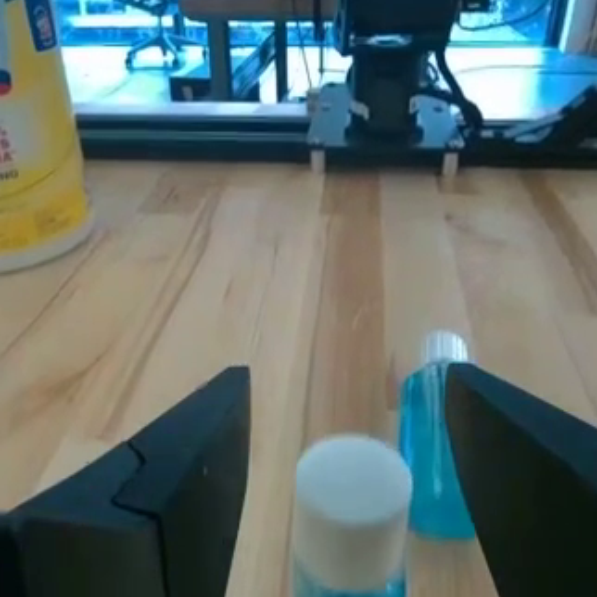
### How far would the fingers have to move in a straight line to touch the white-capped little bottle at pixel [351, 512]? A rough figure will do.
about 0.02 metres

